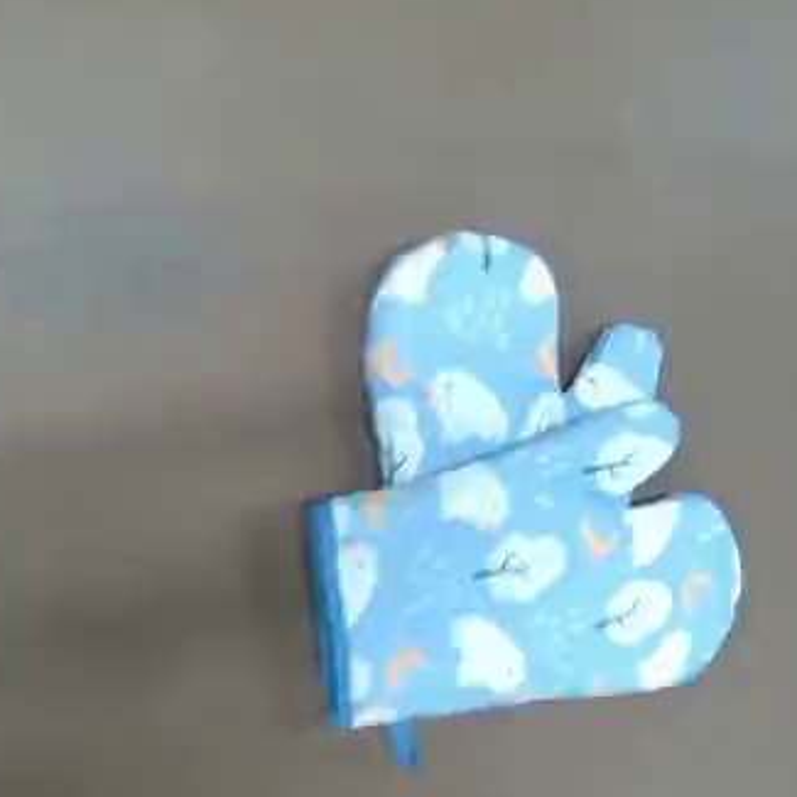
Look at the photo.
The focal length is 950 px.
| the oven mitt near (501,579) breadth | 0.143 metres. |
